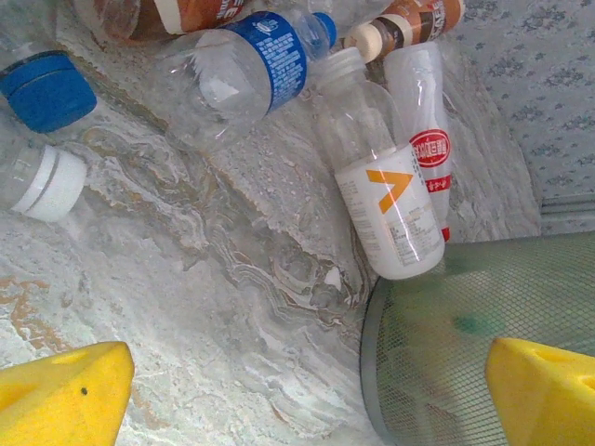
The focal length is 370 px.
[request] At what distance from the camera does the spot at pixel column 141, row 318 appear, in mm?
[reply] 202 millimetres
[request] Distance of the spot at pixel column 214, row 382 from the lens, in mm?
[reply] 229 millimetres
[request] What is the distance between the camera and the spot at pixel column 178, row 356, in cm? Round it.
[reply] 21 centimetres
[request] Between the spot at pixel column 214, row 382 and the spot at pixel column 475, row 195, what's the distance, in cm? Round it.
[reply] 46 centimetres
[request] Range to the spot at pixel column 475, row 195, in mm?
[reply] 534 millimetres
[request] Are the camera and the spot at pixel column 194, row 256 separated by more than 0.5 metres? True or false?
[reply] False
